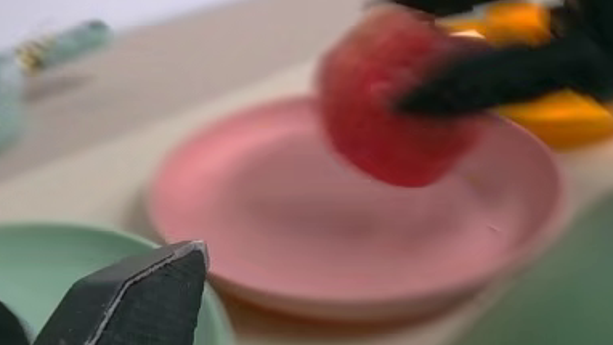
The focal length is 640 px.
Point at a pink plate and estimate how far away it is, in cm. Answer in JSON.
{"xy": [308, 238], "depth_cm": 28.4}
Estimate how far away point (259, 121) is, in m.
0.358
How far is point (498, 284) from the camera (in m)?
0.262
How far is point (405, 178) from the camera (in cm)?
26.2
